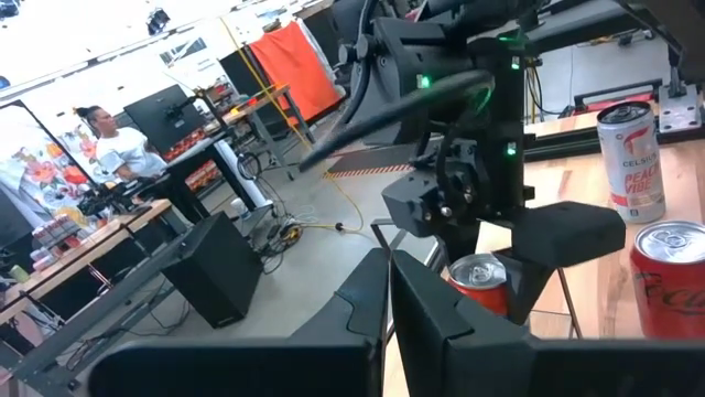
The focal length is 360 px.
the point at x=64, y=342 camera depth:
2.27 m
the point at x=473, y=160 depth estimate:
0.26 m
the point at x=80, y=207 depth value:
2.84 m
